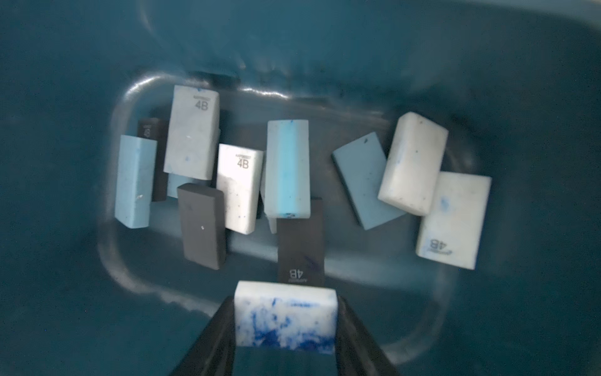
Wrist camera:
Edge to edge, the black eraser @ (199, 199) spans 2.5 cm.
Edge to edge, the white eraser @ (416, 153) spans 2.8 cm.
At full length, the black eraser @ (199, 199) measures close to 4.5 cm.
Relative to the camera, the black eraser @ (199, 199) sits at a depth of 11.2 cm.
